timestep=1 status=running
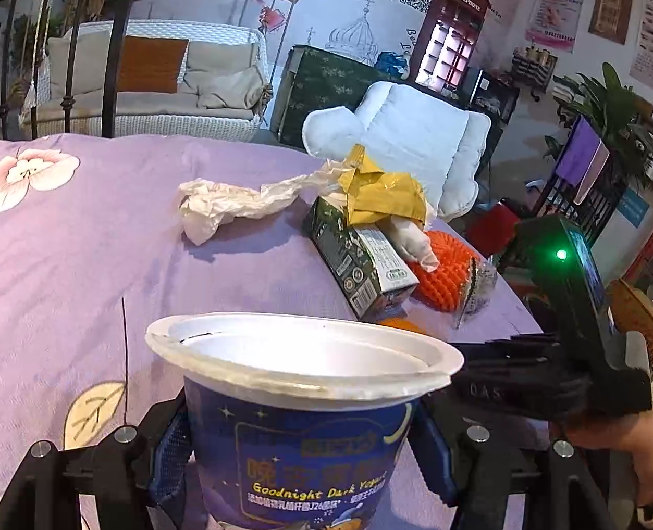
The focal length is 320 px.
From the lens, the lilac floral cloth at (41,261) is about 6.8 inches away.
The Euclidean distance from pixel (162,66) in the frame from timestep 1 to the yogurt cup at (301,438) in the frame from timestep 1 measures 70.6 inches.
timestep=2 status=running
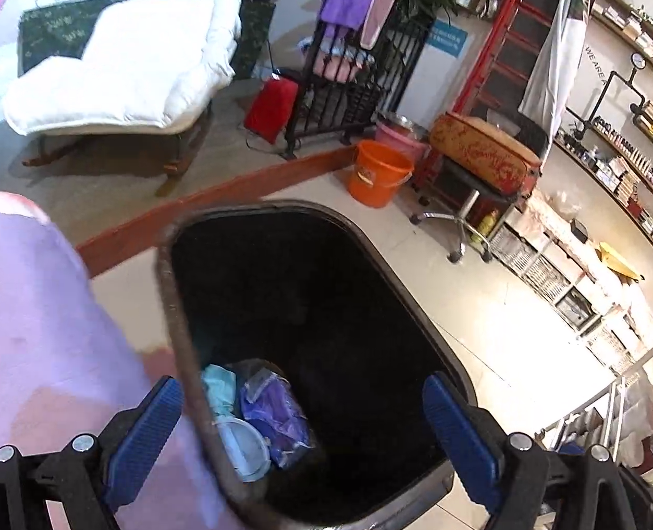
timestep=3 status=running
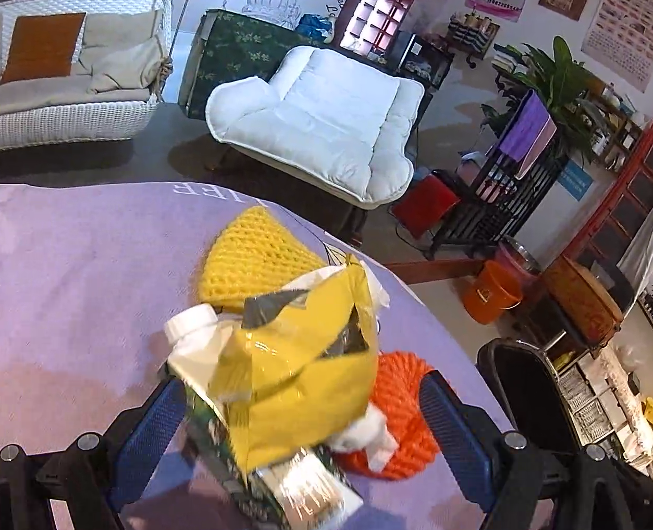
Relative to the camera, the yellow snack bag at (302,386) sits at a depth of 4.0 inches.
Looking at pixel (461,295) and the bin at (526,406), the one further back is pixel (461,295).
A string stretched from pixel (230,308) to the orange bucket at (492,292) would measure 64.1 inches.
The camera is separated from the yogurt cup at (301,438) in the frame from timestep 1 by 2.5 inches.
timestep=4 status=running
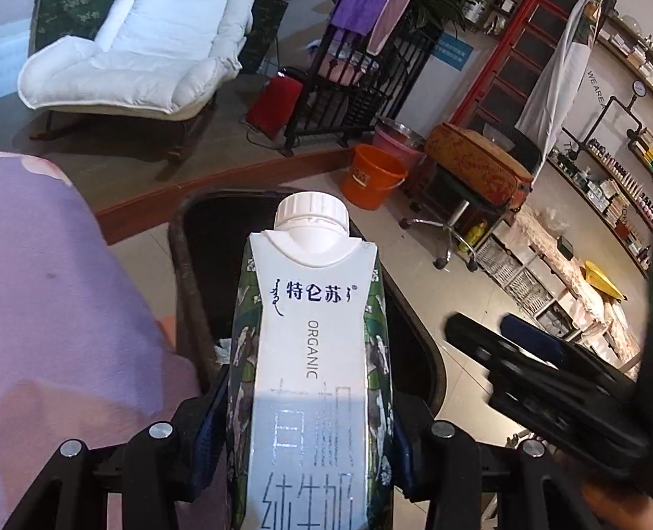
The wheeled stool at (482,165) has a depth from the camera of 49.1 inches.
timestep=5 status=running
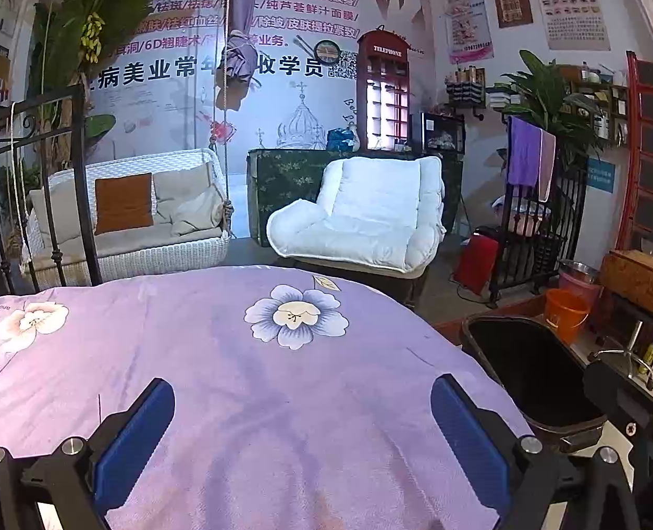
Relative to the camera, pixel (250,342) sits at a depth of 14.9 inches.
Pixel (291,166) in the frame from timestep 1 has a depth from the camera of 15.6 inches.
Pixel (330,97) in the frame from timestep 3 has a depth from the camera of 59.1 inches.
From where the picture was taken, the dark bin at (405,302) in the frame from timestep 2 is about 11.3 inches away.
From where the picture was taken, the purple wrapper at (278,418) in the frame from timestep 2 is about 16.1 inches away.
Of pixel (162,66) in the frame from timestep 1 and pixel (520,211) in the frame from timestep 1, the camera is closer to pixel (162,66) in the frame from timestep 1.
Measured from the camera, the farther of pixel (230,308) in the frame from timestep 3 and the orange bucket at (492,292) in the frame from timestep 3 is the orange bucket at (492,292) in the frame from timestep 3.
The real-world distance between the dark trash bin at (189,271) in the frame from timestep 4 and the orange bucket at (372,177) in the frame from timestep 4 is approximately 54.4 inches.
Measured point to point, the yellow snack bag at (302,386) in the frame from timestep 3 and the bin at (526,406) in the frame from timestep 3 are 20.9 inches apart.
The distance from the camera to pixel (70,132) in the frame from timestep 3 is 28.8 inches.
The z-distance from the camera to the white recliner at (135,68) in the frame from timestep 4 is 32.7 inches.
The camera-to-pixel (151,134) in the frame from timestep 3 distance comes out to 54.6 inches.
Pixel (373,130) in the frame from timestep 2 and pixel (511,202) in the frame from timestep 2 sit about 37.9 inches from each other.
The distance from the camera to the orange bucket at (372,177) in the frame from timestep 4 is 59.2 inches.
